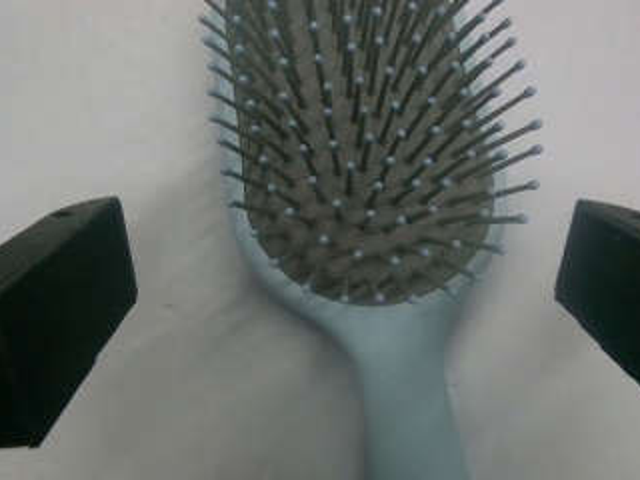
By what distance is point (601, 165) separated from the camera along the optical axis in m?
0.129

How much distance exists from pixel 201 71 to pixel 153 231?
0.052m

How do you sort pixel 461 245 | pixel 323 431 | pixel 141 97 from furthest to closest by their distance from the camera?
pixel 141 97 → pixel 323 431 → pixel 461 245

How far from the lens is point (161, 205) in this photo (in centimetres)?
12.6

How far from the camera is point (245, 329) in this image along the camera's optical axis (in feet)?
0.390

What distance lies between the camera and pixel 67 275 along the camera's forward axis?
0.226ft

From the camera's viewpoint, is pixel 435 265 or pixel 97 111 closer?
pixel 435 265

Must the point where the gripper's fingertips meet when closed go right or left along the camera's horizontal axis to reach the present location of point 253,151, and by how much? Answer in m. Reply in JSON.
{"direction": "left", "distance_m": 0.020}

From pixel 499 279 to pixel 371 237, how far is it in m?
0.054

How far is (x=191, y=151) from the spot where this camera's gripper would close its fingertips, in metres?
0.054

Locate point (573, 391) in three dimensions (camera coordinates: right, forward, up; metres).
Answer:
(0.068, 0.115, -0.041)

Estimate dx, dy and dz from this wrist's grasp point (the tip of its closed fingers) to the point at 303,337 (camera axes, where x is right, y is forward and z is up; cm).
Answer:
(-1.1, 1.1, -3.1)

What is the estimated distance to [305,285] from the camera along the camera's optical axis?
0.090 m

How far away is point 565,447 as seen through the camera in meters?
0.112

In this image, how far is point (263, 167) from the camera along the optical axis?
0.087m

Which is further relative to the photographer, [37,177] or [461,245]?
[37,177]

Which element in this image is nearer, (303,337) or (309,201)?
(309,201)

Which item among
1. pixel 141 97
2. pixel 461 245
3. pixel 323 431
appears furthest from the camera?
pixel 141 97

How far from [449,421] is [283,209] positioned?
0.063m

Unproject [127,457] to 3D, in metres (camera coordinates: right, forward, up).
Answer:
(-0.050, 0.112, -0.056)

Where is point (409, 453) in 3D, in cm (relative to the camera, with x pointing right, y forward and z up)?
(2.0, 9.9, -4.9)

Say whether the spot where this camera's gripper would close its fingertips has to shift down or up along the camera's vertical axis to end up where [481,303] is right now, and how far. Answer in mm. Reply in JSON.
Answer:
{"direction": "down", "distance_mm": 22}

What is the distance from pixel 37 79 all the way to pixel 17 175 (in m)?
0.032

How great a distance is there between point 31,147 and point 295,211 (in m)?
0.095

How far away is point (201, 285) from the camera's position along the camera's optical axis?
121mm

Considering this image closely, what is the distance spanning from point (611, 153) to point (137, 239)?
0.143 meters

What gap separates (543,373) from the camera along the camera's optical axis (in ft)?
0.381
